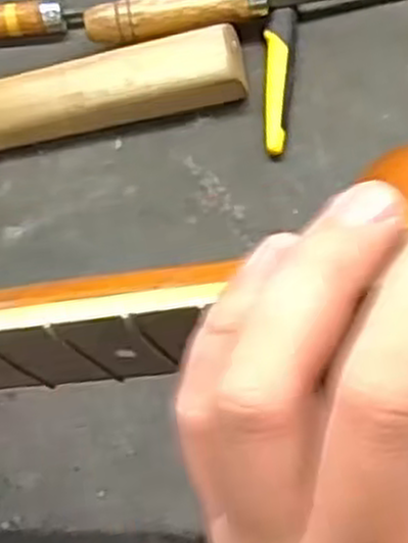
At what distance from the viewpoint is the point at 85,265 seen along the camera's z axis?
1.269 feet

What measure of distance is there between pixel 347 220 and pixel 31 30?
31.0cm

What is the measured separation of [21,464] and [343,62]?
24.7cm

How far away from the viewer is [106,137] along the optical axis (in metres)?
0.420

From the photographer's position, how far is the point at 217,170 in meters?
0.403

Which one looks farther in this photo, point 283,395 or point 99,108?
point 99,108

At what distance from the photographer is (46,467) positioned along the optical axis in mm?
373

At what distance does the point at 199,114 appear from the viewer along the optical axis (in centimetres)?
41.5

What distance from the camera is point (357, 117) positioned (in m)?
0.397

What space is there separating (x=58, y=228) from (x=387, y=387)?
0.943ft

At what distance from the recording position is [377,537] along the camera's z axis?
155mm

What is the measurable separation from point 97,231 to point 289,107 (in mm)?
114

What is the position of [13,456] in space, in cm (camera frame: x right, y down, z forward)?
(-8.2, 8.2, 37.2)

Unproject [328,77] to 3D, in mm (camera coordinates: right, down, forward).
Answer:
(64, -100, 406)

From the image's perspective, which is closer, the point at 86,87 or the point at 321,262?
the point at 321,262

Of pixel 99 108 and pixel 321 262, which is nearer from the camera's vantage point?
pixel 321 262

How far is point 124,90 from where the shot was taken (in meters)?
0.399

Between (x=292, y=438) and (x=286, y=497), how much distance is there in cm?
1.3

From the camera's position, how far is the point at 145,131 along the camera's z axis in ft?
1.368

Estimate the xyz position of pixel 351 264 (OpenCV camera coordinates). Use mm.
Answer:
(31, -1, 167)

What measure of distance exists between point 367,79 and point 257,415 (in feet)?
0.934
